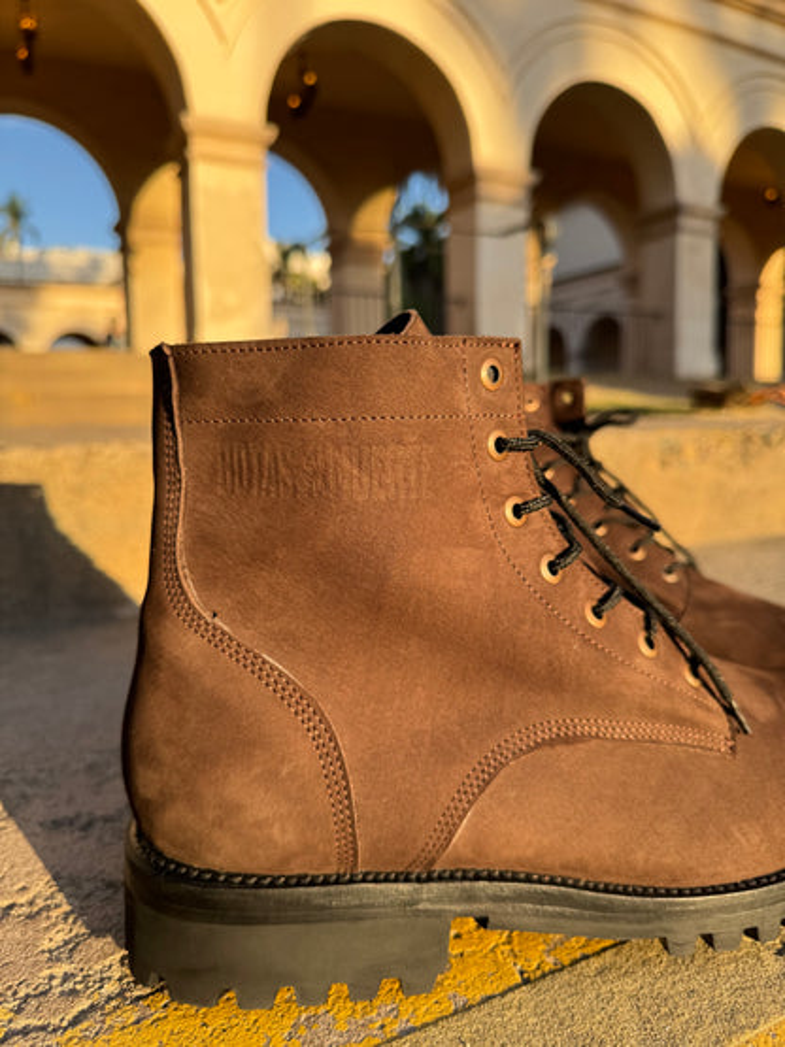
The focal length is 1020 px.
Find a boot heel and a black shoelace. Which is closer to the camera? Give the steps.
Boot heel: pixel (274, 942), depth: about 26.7 cm
Black shoelace: pixel (610, 557), depth: about 32.0 cm
Comparison: 26.7 < 32.0
Answer: boot heel
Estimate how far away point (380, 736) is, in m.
0.283
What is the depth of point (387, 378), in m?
0.281
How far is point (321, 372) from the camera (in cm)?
27.9
